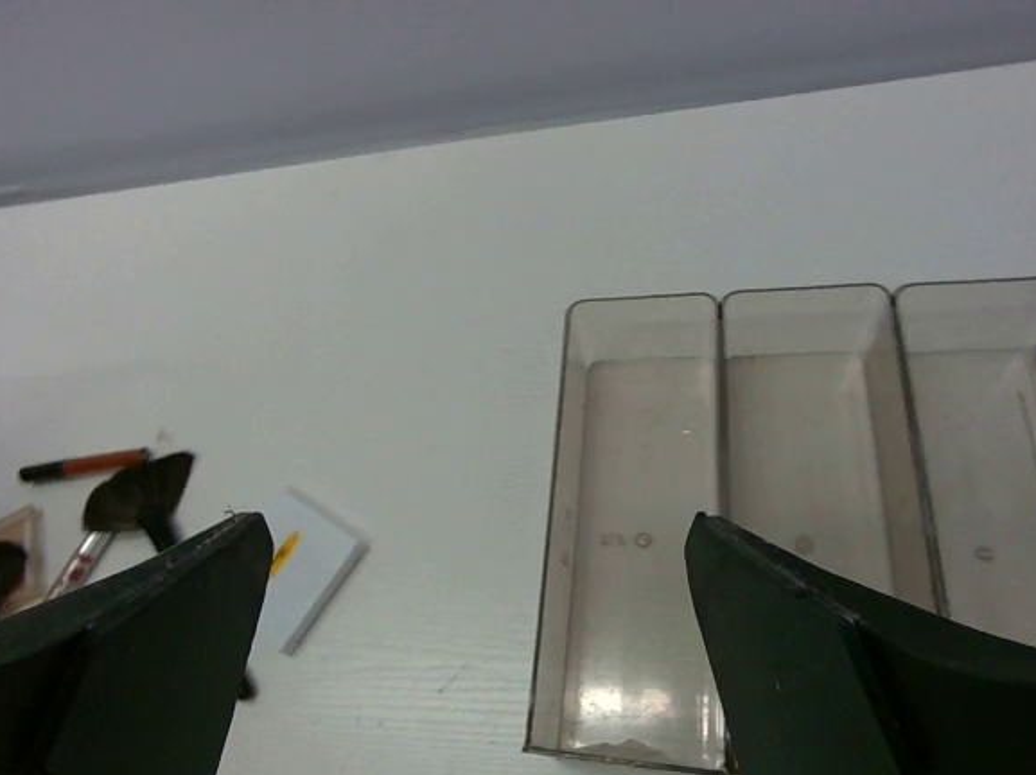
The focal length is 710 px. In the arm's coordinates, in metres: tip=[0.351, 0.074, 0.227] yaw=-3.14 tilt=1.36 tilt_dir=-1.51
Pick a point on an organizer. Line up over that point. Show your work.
Organizer: pixel (623, 521)
Where the gripper would land: (600, 687)
Error right in the picture ~ 0.019 m
Error up in the picture ~ 0.084 m
Picture right, in the arm's axes = (cos(yaw), sin(yaw)) = (cos(-3.14), sin(-3.14)) = (-1.000, -0.002)
Picture up, in the arm's axes = (-sin(yaw), cos(yaw)) = (0.002, -1.000)
Move = error right * picture right + error up * picture up = 0.019 * (-1.000, -0.002) + 0.084 * (0.002, -1.000) = (-0.019, -0.084) m
New position = tip + move = (0.351, 0.074) + (-0.019, -0.084) = (0.332, -0.010) m
Distance to move = sqrt((-0.019)**2 + (-0.084)**2) = 0.086 m
Already lined up (within 0.02 m)? 0.086 >= 0.02, so no
